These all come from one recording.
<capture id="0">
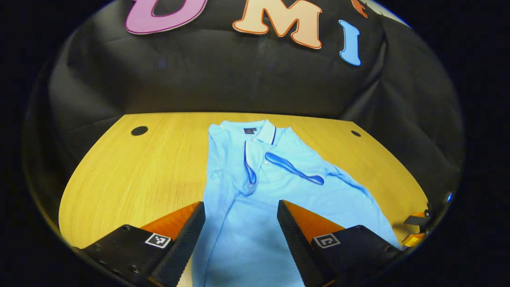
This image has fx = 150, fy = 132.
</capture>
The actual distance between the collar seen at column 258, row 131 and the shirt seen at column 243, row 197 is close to 25 centimetres.
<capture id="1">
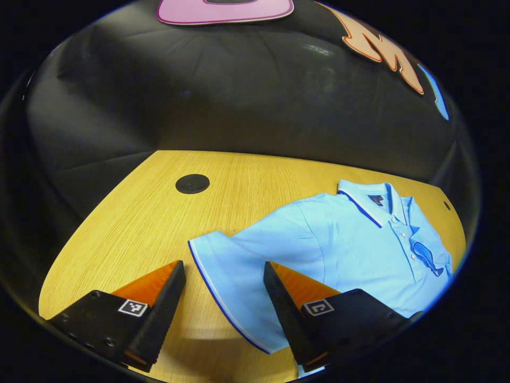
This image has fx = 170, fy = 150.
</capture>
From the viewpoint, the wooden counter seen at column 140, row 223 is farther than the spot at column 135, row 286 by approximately 9 centimetres.
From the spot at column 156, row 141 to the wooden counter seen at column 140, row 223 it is 23 centimetres.
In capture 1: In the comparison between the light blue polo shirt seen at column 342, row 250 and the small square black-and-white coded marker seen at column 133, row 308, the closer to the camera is the small square black-and-white coded marker.
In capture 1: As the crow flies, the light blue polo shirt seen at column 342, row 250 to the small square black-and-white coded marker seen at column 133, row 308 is 20 centimetres.
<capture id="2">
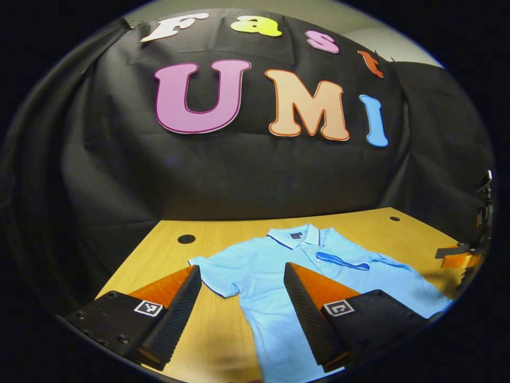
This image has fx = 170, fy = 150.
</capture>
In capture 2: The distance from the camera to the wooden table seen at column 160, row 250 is 37 centimetres.
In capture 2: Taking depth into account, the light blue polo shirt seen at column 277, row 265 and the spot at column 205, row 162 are 38 centimetres apart.
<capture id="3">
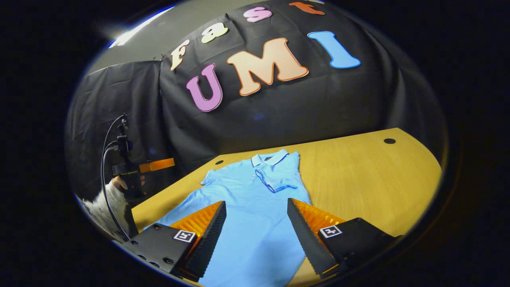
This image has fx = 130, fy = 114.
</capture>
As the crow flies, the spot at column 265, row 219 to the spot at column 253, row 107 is 57 centimetres.
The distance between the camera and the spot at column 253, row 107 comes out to 63 centimetres.
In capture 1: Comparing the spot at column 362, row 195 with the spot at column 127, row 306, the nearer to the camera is the spot at column 127, row 306.
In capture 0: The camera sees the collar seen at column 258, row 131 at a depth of 42 centimetres.
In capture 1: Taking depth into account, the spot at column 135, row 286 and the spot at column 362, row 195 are 33 centimetres apart.
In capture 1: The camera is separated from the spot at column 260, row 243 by 17 centimetres.
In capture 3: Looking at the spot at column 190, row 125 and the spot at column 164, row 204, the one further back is the spot at column 190, row 125.
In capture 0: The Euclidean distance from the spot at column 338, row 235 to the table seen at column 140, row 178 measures 30 centimetres.
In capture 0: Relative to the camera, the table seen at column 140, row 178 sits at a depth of 21 centimetres.
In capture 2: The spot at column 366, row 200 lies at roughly 66 centimetres from the camera.
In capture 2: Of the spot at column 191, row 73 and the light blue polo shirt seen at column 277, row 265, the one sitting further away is the spot at column 191, row 73.
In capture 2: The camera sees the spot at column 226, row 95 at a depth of 44 centimetres.
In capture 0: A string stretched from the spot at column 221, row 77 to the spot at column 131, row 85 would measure 31 centimetres.
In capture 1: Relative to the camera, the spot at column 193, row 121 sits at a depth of 28 centimetres.
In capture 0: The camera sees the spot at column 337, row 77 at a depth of 51 centimetres.
